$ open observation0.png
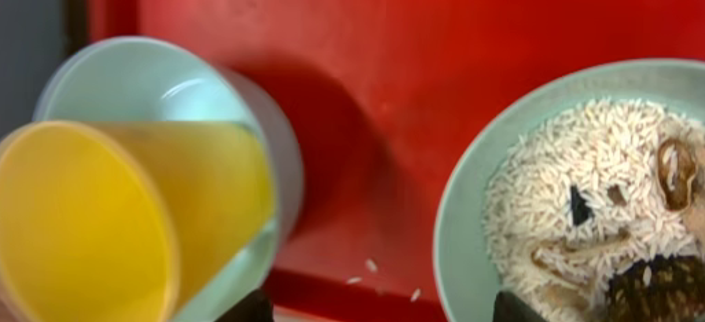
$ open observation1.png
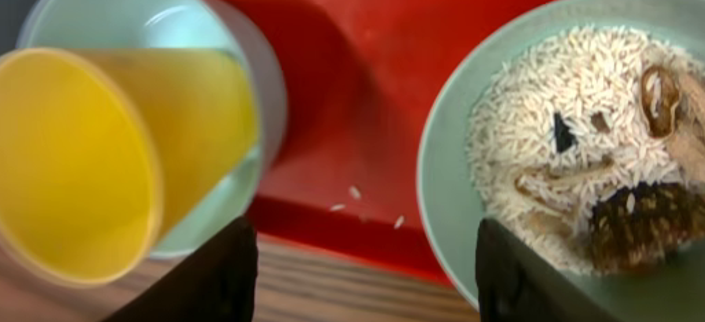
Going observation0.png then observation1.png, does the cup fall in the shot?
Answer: No.
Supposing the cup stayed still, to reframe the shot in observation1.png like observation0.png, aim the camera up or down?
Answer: Up.
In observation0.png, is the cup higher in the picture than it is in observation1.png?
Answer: No.
